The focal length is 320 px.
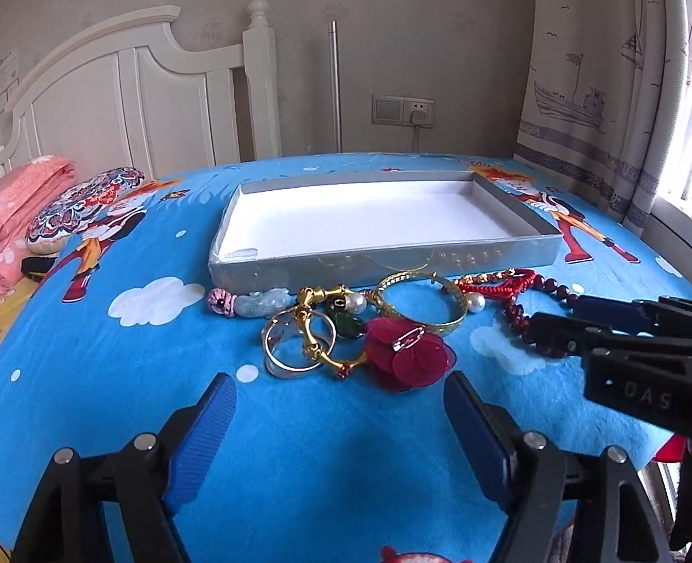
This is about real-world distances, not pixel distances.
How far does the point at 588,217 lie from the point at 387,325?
40.6 cm

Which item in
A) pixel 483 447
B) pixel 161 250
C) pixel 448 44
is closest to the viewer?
pixel 483 447

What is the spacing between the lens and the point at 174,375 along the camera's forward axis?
15.9cm

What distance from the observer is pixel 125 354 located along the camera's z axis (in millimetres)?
169

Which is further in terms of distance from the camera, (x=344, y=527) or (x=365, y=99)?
(x=365, y=99)

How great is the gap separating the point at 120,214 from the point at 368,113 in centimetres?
68.9

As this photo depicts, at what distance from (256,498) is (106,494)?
0.07 meters

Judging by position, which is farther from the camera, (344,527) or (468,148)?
(468,148)

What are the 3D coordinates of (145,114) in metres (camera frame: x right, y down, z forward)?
(-0.612, -0.522, 0.737)

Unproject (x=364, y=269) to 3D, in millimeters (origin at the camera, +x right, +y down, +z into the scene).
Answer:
(13, -8, 214)

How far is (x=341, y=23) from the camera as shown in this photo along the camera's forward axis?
2.121ft

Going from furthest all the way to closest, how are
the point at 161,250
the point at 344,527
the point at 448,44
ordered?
the point at 448,44 > the point at 161,250 > the point at 344,527

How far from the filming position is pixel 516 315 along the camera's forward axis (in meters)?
0.18

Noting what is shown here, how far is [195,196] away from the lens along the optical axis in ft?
1.28

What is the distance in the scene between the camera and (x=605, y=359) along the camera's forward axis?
3.38 inches

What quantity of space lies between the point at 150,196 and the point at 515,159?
754 mm

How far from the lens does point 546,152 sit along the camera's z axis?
1.808ft

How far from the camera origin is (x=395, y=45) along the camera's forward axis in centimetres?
67.8

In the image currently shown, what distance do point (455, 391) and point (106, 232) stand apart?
16.56 inches

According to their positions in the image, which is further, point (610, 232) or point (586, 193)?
point (586, 193)

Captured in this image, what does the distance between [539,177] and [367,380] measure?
1.871 ft

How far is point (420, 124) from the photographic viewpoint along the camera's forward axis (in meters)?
0.80

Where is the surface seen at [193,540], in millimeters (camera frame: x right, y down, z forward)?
(-63, 106, 87)
